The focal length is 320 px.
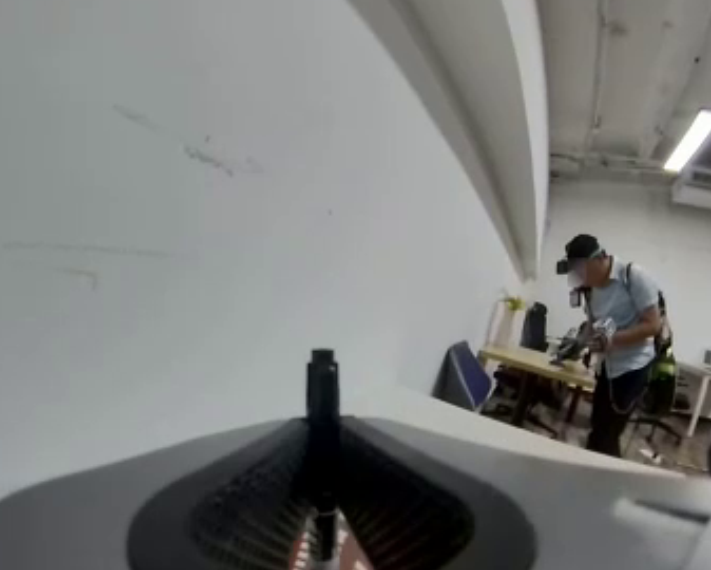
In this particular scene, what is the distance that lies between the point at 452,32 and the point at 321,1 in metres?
0.349

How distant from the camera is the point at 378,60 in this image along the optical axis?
1.373 ft

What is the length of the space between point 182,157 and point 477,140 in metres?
0.958

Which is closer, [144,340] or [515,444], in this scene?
[144,340]

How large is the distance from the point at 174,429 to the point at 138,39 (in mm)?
333

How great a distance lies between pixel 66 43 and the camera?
0.121 metres

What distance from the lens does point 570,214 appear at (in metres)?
4.090

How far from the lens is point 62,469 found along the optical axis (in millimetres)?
167

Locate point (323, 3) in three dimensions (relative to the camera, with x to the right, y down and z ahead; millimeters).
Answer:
(-28, -341, 303)

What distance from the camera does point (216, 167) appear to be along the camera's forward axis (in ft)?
0.810

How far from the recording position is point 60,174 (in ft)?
0.476

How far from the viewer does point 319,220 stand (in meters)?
0.378

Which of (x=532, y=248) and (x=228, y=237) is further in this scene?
(x=532, y=248)

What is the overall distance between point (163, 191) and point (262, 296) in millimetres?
150

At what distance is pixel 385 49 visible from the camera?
0.428 meters

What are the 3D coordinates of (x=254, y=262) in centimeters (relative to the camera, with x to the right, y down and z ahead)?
(-10.1, -2.2, 30.6)

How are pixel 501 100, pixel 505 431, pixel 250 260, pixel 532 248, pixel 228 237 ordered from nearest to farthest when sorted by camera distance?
1. pixel 228 237
2. pixel 250 260
3. pixel 505 431
4. pixel 501 100
5. pixel 532 248

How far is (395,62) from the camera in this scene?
0.460 metres

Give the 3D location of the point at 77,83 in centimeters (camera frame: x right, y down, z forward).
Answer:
(-17.9, -13.2, 13.7)

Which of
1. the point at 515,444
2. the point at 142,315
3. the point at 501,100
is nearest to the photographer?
the point at 142,315

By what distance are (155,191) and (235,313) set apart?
140 millimetres

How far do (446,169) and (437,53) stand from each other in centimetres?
26.3

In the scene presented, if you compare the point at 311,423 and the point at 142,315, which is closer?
the point at 311,423
